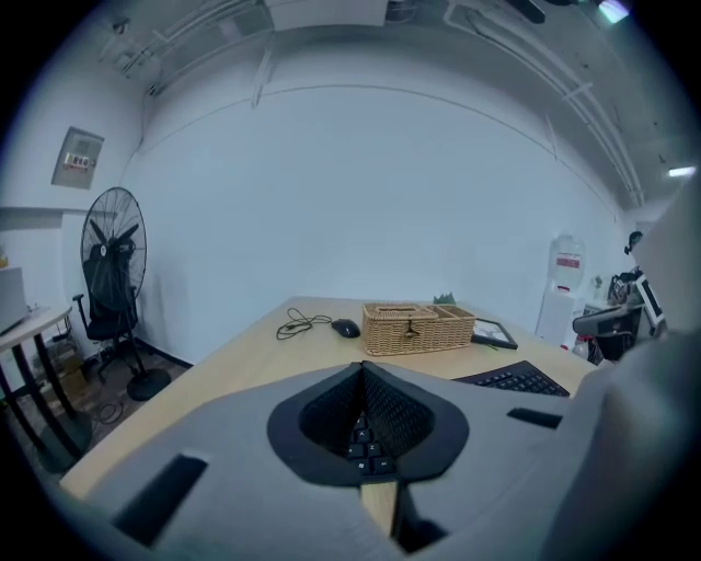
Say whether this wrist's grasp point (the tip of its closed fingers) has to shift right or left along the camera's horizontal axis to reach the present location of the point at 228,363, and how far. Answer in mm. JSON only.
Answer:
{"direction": "left", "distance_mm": 275}

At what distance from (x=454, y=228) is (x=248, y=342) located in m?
1.059

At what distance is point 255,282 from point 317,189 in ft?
2.053

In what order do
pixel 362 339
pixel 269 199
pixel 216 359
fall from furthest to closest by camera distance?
1. pixel 269 199
2. pixel 362 339
3. pixel 216 359

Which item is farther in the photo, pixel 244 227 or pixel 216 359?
pixel 244 227

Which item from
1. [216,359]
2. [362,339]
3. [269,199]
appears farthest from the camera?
[269,199]

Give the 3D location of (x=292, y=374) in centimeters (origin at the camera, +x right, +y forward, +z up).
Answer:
(-11.7, 28.8, -18.5)

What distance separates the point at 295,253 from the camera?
0.855m

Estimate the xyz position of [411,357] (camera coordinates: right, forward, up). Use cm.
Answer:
(13.7, 35.4, -18.3)

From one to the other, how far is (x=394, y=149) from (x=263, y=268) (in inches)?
39.26

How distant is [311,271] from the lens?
2.848 feet

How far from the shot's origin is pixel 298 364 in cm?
31.8

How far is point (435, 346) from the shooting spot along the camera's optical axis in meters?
0.377

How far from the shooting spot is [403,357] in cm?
35.6

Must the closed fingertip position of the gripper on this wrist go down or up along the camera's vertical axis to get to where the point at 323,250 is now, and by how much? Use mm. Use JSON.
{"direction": "up", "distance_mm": 208}

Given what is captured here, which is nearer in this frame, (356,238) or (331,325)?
(331,325)

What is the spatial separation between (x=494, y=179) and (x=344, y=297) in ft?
3.994

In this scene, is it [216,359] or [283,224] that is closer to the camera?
[216,359]

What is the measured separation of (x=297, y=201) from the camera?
81.3 centimetres

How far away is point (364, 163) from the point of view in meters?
0.780

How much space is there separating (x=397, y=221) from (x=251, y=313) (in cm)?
99.8

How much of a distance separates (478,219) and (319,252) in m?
0.947

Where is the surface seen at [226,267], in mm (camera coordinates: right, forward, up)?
(-775, 870, 74)

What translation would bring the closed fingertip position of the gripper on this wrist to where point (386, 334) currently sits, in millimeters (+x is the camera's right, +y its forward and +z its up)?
(68, 250, -71)

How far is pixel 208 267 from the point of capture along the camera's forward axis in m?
0.871

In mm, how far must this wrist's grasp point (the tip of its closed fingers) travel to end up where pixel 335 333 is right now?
373

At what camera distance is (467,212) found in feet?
2.658
